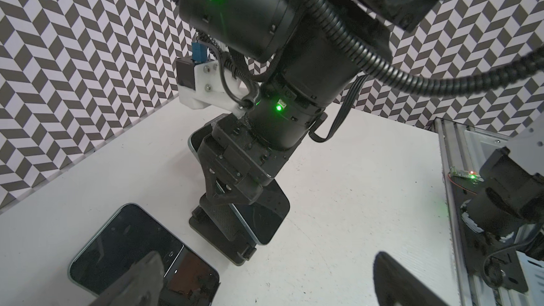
<question>How far ahead along the tool axis is the phone at <265, 219> from the TCP?</question>
<answer>12.4 cm</answer>
<question>How far left or right of the fingertips is the phone at <265, 219>?</question>
<answer>right: 0.5 cm</answer>
